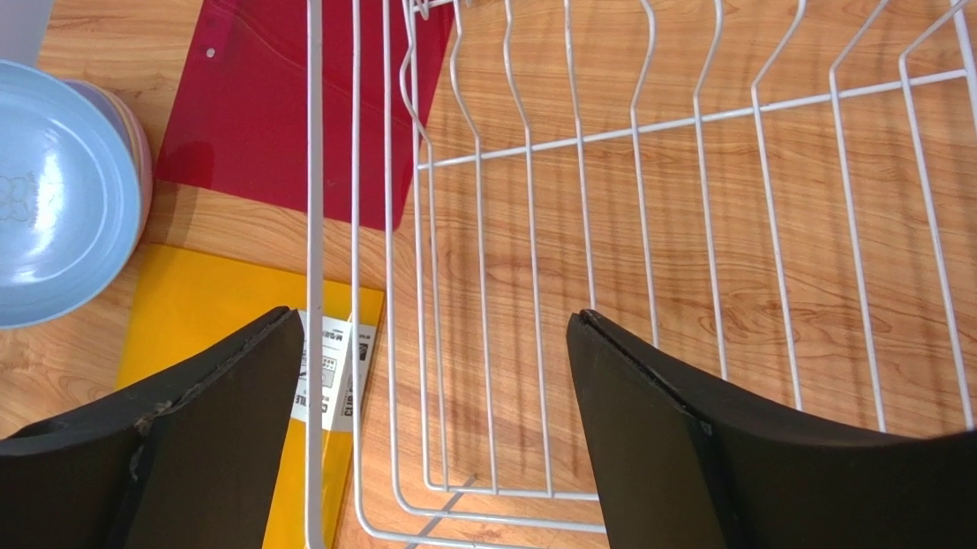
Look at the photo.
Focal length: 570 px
Ignoring sideways offset, the blue plate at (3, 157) is ahead of the fingertips along the gripper's axis by 24.7 centimeters.
The side-to-side move that centers the gripper on the dish rack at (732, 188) is 16.1 centimeters right.
The approach depth from the fingertips to the dish rack is about 14.0 centimeters.
Along where the gripper points, the separation between its tips and the small peach divided tray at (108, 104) is 29.3 centimeters.
